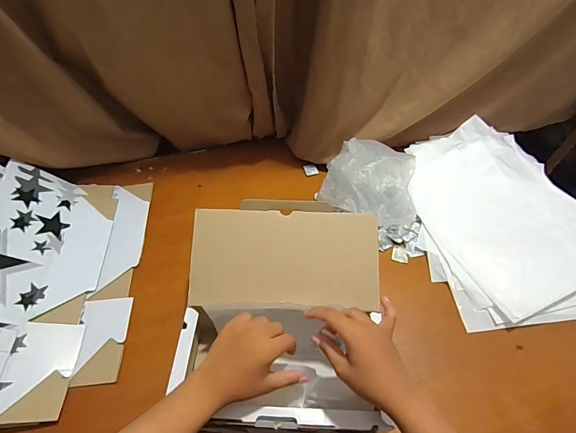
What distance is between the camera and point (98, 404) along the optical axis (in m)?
0.517

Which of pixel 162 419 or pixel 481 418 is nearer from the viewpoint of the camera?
pixel 162 419

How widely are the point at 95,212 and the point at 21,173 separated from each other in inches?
5.74

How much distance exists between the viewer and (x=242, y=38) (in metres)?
0.617

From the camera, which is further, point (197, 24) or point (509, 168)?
point (509, 168)

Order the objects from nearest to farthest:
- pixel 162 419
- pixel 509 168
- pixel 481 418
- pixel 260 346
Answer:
1. pixel 162 419
2. pixel 260 346
3. pixel 481 418
4. pixel 509 168

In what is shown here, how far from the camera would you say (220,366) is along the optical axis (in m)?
0.388

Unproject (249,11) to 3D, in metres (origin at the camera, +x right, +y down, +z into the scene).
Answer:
(-0.063, -0.336, 0.574)

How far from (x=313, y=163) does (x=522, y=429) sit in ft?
1.949

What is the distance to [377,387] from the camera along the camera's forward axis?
35.8 cm

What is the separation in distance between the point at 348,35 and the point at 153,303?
56.9 cm

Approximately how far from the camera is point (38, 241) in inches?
24.80

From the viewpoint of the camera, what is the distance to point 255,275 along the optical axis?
53.1 cm

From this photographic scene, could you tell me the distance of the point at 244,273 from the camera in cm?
53.0

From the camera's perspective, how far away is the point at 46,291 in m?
0.597

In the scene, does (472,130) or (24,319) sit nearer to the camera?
(24,319)

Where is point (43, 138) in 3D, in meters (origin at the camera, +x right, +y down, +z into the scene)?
(-0.482, -0.153, 0.691)

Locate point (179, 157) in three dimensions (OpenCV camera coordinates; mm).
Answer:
(-265, -145, 857)

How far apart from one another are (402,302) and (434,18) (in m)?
0.511

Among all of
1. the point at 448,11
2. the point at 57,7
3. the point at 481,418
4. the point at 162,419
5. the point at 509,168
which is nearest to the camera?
the point at 162,419

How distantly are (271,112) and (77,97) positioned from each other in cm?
38.0

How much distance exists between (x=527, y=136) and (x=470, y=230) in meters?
1.118

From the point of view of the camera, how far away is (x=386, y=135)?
77.3 centimetres
